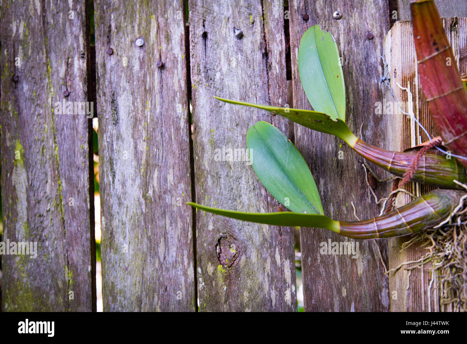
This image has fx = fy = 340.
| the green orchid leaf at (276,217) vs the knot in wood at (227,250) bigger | green orchid leaf |
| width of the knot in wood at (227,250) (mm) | 33 |
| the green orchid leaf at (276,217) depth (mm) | 340 |
